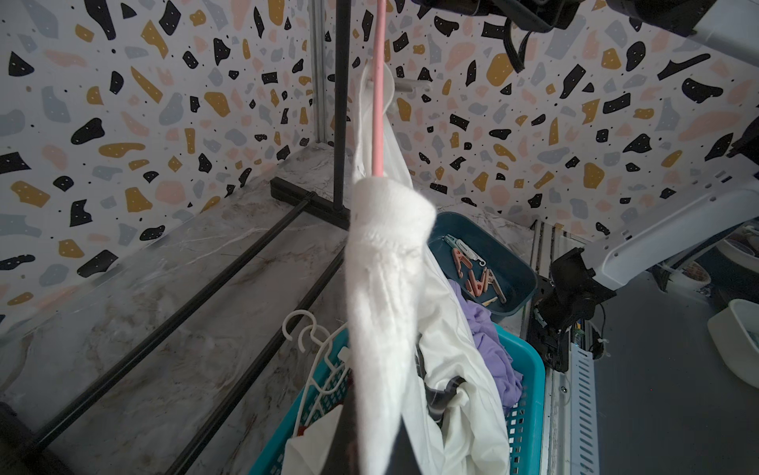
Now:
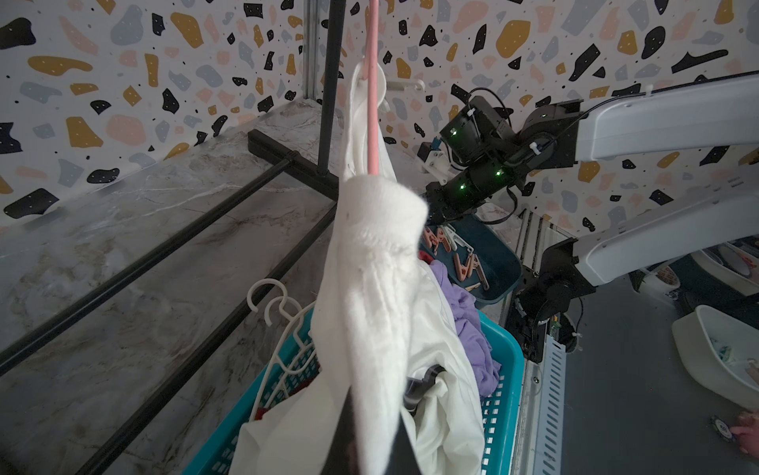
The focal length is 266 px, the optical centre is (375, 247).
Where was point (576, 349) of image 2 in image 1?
[603, 355]
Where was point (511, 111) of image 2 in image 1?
[509, 131]
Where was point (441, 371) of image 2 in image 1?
[462, 382]
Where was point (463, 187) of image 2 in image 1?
moved
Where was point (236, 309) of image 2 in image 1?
[270, 341]
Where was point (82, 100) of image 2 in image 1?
[137, 173]
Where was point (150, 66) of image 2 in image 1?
[188, 138]
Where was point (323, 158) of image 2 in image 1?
[337, 195]
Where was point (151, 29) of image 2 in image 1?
[189, 108]
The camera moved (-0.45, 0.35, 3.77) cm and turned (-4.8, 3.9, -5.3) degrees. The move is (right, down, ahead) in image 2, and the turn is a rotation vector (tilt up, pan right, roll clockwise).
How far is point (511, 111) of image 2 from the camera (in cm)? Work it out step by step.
Same point in image 1: (509, 131)
Lens distortion: small, but non-square pixels can throw off triangulation
Depth by eye ≈ 63.1 cm
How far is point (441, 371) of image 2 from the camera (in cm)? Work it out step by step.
Same point in image 1: (462, 382)
Lens distortion: small, but non-square pixels can throw off triangulation
Depth by eye ≈ 24.0 cm
